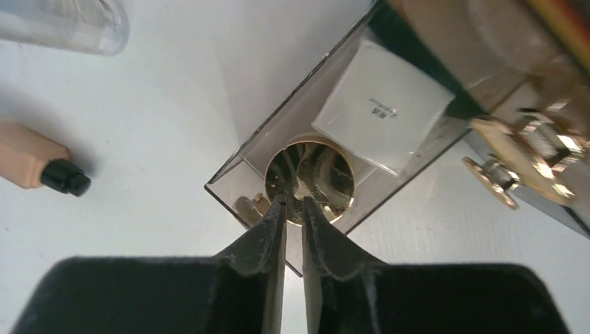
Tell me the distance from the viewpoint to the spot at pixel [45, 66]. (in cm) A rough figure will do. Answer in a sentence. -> As far as I can tell, the spot at pixel [45, 66] is 23 centimeters from the camera.
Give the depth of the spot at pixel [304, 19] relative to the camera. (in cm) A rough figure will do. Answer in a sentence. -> The depth of the spot at pixel [304, 19] is 20 centimeters.
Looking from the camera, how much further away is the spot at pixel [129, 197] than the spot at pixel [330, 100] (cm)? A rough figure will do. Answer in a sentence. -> The depth of the spot at pixel [129, 197] exceeds that of the spot at pixel [330, 100] by 9 centimeters.
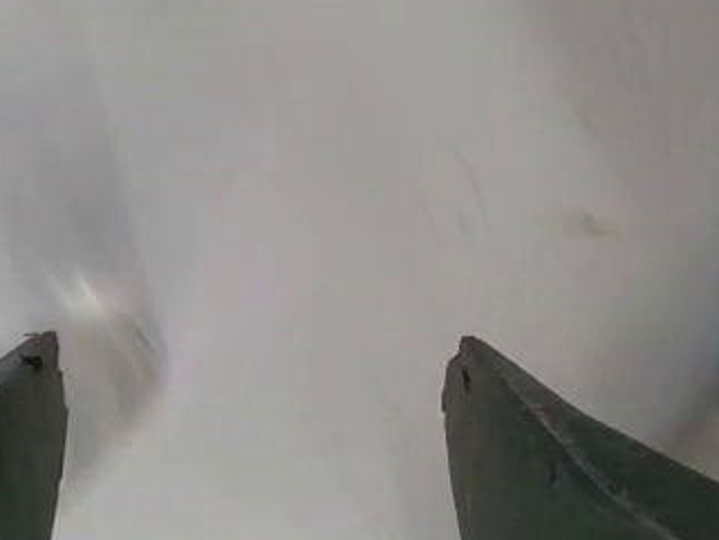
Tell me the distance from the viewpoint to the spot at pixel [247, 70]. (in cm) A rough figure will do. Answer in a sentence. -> As far as I can tell, the spot at pixel [247, 70] is 30 centimeters from the camera.
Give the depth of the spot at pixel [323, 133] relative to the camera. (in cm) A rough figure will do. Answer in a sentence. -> The depth of the spot at pixel [323, 133] is 30 centimeters.
